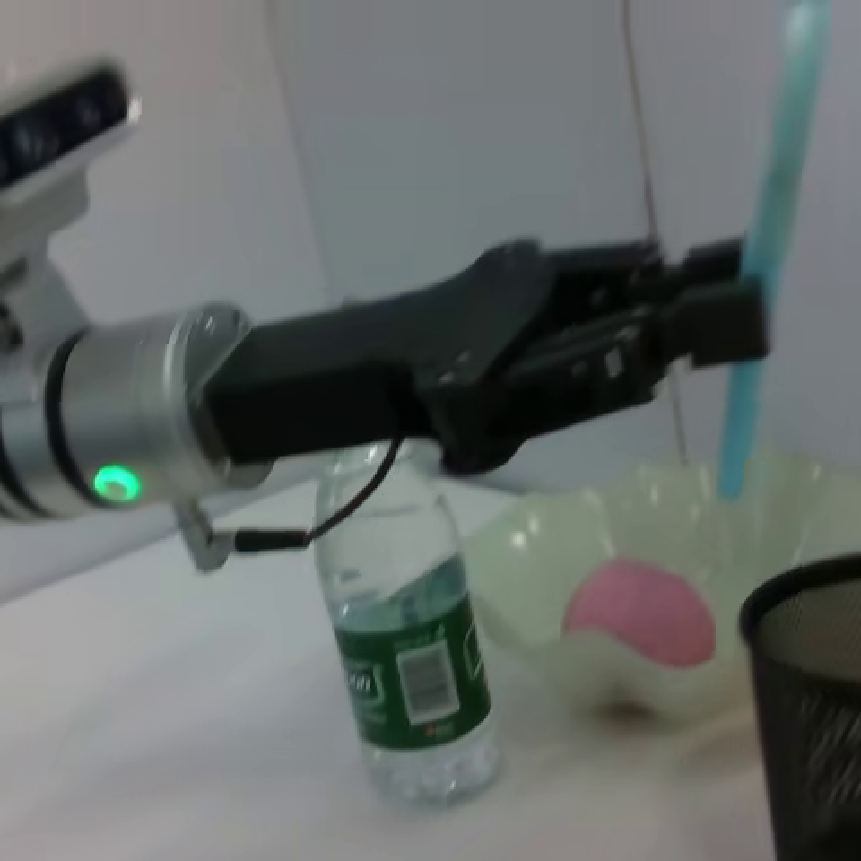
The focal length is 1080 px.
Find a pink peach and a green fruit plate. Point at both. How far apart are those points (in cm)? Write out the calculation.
Pink peach: pixel (643, 616), depth ≈ 46.4 cm
Green fruit plate: pixel (558, 540), depth ≈ 59.7 cm
Gap across the image ≈ 2.2 cm
Depth gap = 59.7 - 46.4 = 13.3 cm
Distance = √(gap across the image² + depth gap²) = √(2.2² + 13.3²) = 13.5 cm
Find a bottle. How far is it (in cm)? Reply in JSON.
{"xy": [409, 648], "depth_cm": 43.6}
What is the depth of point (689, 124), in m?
0.56
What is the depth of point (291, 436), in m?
0.32
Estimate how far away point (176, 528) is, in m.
0.91
